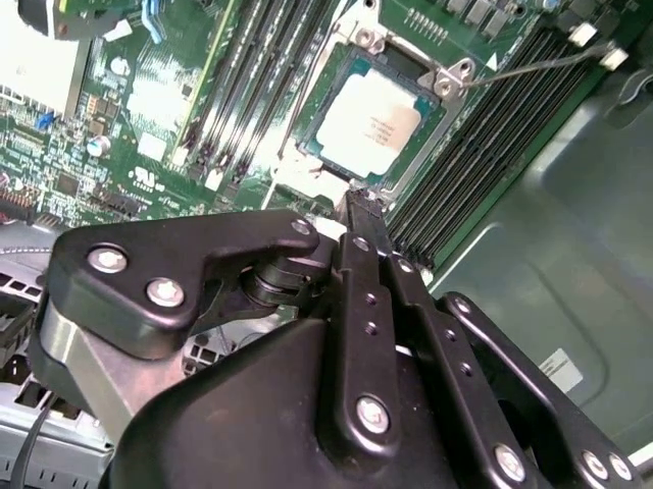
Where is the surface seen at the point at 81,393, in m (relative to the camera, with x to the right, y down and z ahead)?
(-0.046, 0.029, 0.075)

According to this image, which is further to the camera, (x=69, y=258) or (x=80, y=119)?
(x=80, y=119)

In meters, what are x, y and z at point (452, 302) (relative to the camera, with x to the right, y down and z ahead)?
(0.038, 0.018, 0.120)

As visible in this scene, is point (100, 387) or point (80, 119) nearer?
point (100, 387)

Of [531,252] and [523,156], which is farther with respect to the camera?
[523,156]

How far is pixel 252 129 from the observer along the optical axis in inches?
8.24

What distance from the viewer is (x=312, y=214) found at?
0.240m

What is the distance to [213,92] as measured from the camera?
7.81 inches

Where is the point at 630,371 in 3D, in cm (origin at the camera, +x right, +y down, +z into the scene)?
(10.2, 4.3, 13.3)

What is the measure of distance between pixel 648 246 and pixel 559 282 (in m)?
0.036

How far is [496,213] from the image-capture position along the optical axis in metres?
0.233

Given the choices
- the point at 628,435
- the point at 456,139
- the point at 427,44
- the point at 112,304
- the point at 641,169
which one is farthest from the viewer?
the point at 456,139

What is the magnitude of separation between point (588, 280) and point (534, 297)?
0.085ft

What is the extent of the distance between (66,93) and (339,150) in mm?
137

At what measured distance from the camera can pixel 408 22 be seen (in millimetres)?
186

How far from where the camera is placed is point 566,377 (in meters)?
0.152

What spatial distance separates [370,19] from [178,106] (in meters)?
0.104

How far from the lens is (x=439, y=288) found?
25.5cm

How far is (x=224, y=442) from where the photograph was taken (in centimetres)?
5.5

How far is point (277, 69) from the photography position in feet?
0.639

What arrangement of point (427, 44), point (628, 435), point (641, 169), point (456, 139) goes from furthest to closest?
point (456, 139), point (427, 44), point (641, 169), point (628, 435)

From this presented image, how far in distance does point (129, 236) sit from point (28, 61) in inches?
6.65
